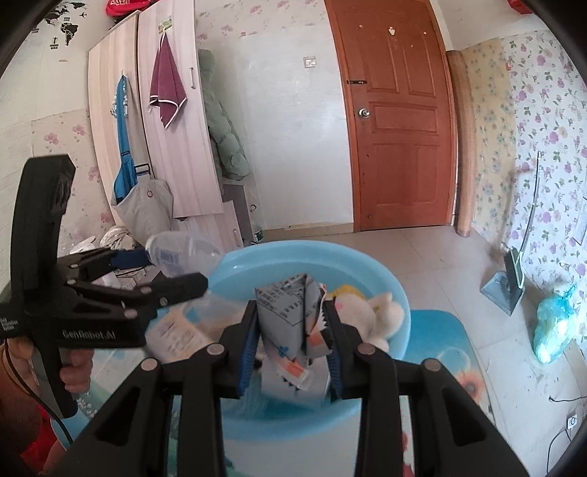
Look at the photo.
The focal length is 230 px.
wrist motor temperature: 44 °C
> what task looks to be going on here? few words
moving items into or out of a basin
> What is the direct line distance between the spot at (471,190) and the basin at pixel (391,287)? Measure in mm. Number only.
1670
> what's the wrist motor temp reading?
The wrist motor temperature is 44 °C.
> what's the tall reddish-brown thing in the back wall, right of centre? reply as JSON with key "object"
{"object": "door"}
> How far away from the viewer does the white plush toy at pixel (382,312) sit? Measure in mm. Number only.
142
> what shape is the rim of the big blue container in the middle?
Its rim is round.
